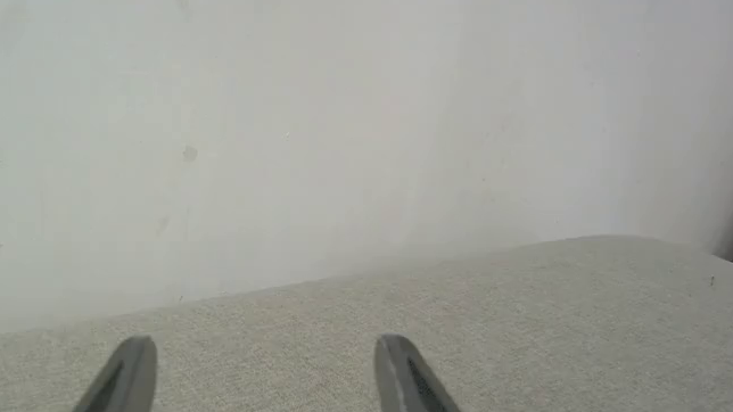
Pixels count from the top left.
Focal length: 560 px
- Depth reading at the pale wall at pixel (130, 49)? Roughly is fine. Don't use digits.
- thirty-two centimetres
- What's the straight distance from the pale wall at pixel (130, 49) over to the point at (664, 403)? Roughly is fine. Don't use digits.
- thirty-two centimetres
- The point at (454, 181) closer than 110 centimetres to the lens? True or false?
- true
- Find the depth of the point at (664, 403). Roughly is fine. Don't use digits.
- twenty-four centimetres
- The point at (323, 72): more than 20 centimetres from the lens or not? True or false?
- true
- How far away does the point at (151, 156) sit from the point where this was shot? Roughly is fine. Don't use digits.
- thirty-five centimetres
